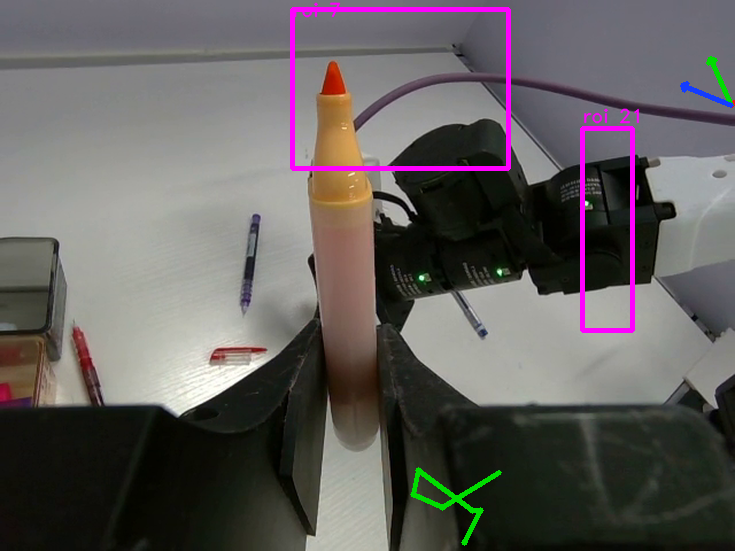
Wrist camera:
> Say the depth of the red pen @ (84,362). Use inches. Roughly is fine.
14
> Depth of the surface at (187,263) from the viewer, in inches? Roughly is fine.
17
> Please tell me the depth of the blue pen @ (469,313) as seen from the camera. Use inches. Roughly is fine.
21
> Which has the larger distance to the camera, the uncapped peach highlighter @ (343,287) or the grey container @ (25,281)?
grey container
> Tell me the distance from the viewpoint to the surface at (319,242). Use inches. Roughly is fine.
4
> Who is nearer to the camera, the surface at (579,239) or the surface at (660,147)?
surface at (579,239)
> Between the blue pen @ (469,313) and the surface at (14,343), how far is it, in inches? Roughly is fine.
17
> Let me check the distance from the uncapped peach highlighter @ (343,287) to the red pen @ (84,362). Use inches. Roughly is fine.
13
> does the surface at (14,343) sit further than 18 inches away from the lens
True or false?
False.
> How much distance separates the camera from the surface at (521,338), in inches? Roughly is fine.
22
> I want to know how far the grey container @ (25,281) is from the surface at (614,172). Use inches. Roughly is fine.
18
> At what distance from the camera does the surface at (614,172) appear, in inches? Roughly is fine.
12
